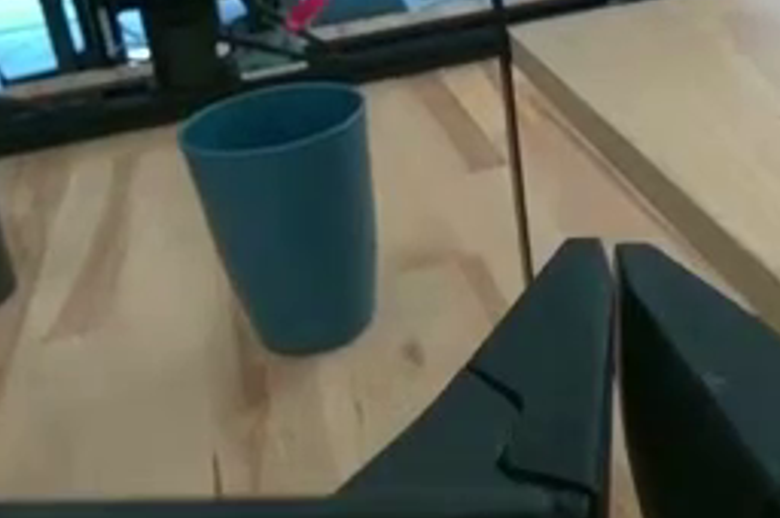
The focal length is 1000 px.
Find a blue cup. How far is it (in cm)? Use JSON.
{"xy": [315, 248], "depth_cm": 40.7}
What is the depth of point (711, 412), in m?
0.073
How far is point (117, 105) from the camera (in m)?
0.720
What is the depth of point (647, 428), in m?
0.091
